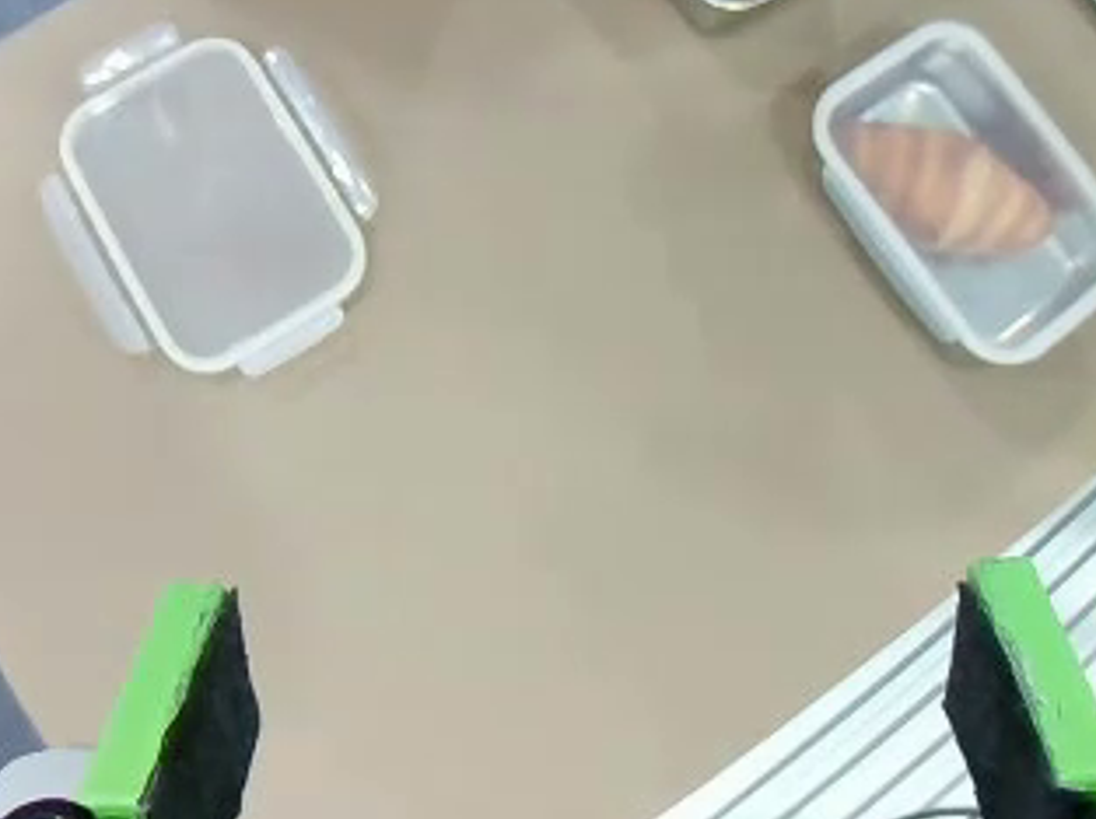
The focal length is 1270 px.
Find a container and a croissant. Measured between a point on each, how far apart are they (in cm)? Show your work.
Container: pixel (940, 78), depth ≈ 75.6 cm
Croissant: pixel (947, 190), depth ≈ 71.7 cm
Gap in the image plane ≈ 7.1 cm
Depth gap = 75.6 - 71.7 = 3.9 cm
Total distance = √(gap in the image plane² + depth gap²) = √(7.1² + 3.9²) = 8.1 cm
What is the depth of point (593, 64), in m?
0.76
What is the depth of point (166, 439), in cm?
67.0
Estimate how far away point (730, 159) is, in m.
0.75
